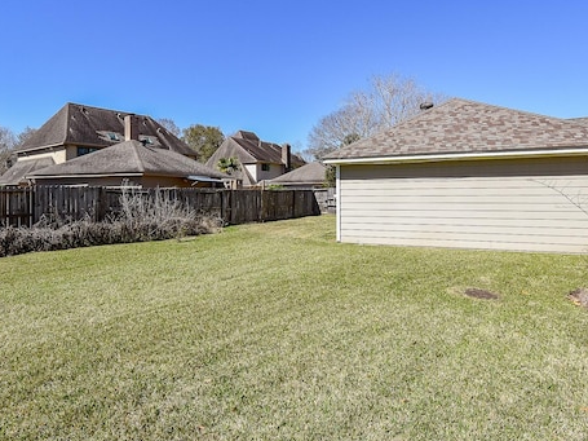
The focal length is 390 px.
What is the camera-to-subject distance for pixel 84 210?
1091 cm

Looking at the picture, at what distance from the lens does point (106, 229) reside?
10612mm

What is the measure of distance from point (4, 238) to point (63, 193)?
7.71ft

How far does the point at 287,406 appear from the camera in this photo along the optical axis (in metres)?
2.67

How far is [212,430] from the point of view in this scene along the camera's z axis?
7.77 ft

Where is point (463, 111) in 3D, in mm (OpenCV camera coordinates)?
(4776, -3112, 11336)

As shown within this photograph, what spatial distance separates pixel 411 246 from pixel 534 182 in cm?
301

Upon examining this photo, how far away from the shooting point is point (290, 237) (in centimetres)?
1194

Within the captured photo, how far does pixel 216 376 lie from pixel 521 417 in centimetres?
210

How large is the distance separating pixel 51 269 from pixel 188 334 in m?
4.69

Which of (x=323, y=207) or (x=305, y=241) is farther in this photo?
(x=323, y=207)

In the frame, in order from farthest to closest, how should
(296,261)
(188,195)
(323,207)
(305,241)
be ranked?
1. (323,207)
2. (188,195)
3. (305,241)
4. (296,261)

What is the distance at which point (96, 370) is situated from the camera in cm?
308

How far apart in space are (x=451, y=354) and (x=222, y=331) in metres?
2.17

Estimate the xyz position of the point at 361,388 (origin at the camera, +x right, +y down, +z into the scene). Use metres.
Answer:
(0.48, 1.23, 2.95)

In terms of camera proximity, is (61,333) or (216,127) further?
(216,127)

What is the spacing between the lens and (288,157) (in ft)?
156

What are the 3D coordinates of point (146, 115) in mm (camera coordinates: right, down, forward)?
(-15230, -10826, 38153)

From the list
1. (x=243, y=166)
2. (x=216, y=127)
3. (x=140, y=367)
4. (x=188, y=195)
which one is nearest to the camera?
(x=140, y=367)

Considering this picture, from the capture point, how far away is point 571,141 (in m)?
8.84

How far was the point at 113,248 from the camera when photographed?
31.7 ft

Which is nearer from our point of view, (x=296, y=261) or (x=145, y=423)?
(x=145, y=423)

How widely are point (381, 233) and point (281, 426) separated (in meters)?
8.41
